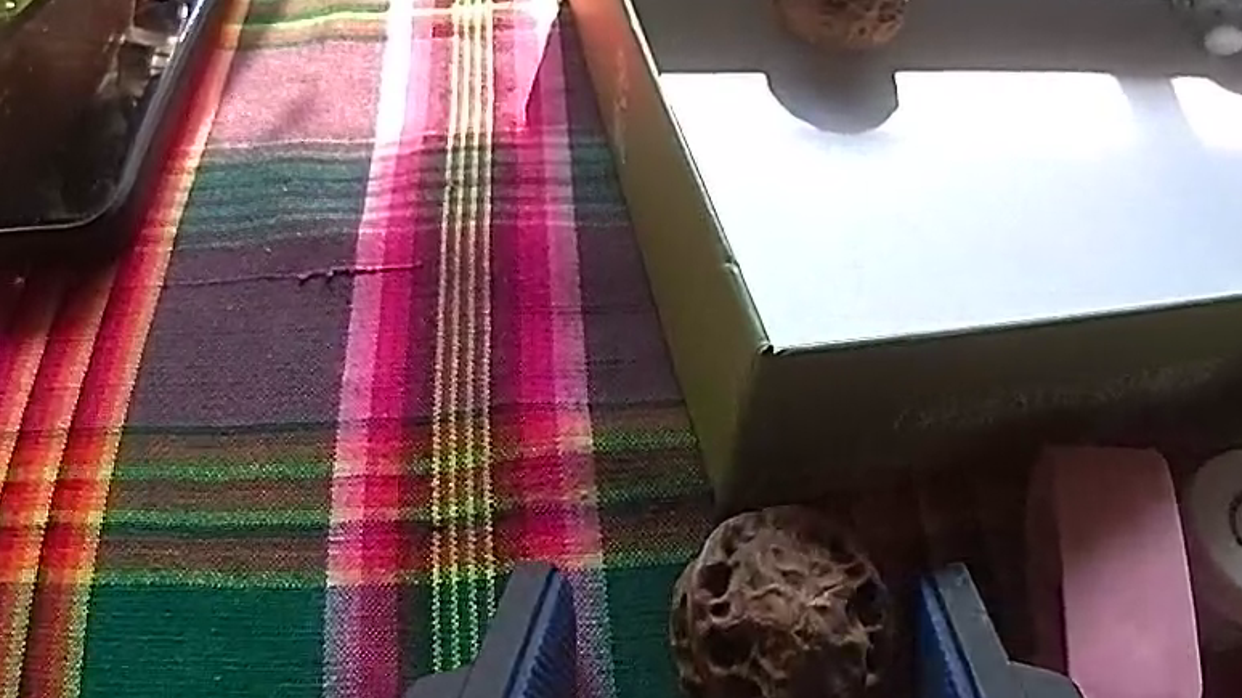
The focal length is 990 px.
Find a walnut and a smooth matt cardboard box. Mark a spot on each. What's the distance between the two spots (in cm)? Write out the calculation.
Walnut: at (782, 633), depth ≈ 10.7 cm
Smooth matt cardboard box: at (1059, 369), depth ≈ 13.6 cm
Offset across the image ≈ 5.0 cm
Depth offset = 13.6 - 10.7 = 2.9 cm
Total distance = sqrt(offset across the image^2 + depth offset^2) = sqrt(5.0^2 + 2.9^2) = 5.8 cm
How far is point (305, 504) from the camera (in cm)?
13.4
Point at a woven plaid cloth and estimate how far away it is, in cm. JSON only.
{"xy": [350, 369], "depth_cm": 15.1}
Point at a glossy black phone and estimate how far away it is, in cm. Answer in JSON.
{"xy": [73, 84], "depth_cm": 17.3}
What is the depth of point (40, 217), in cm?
14.9
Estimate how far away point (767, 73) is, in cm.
21.3
